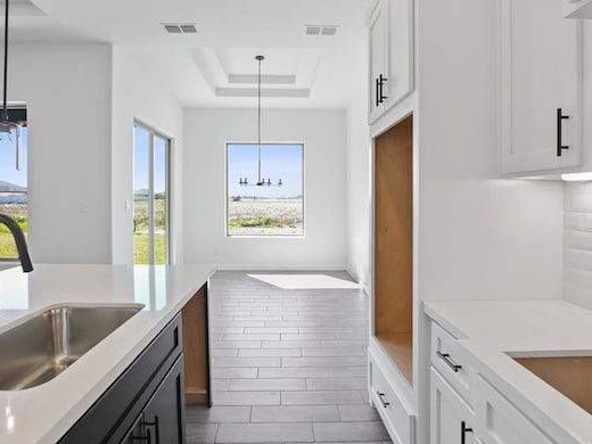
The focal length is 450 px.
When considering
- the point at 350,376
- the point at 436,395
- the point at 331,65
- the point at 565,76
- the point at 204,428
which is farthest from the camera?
the point at 331,65

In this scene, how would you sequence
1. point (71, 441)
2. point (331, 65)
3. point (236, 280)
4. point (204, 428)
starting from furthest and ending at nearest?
1. point (236, 280)
2. point (331, 65)
3. point (204, 428)
4. point (71, 441)

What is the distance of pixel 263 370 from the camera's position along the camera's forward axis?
3.32m

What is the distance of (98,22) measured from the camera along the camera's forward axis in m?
3.72

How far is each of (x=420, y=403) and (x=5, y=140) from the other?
4601 millimetres

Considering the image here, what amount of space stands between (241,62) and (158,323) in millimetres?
4887

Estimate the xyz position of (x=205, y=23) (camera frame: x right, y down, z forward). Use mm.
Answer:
(-760, -1667, 3747)

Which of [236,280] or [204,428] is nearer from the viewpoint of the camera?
[204,428]

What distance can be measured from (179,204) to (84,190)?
3.19m

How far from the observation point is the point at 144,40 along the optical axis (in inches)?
163

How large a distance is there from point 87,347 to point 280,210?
646 centimetres

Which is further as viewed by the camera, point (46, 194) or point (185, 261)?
point (185, 261)

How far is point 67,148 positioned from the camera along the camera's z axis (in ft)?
13.9

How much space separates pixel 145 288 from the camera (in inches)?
77.2

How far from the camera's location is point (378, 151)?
8.57 ft

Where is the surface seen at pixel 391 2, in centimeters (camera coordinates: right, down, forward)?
(45, -104, 214)

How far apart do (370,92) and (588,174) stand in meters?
1.46

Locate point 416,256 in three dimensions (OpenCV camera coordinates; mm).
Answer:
(494, 143, 1870)

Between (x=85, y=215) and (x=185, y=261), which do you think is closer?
(x=85, y=215)

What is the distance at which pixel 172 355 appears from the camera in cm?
175

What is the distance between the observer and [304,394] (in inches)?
115

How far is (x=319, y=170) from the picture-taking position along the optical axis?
786 centimetres

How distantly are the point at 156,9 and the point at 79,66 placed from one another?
4.14 ft
